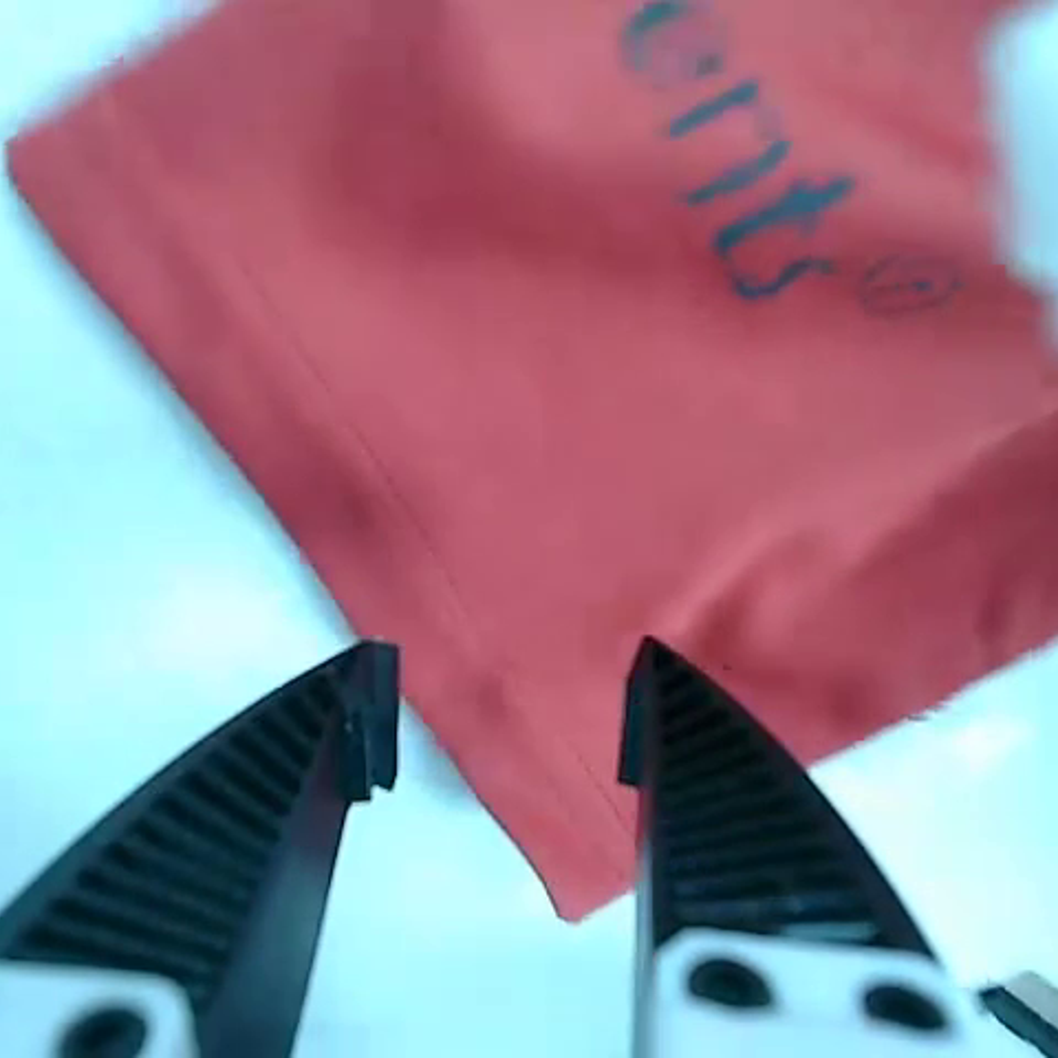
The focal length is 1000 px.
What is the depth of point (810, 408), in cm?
16.5
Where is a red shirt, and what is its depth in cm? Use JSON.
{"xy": [618, 331], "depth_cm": 16.0}
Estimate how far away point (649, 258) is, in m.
0.15
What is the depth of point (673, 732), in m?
0.11
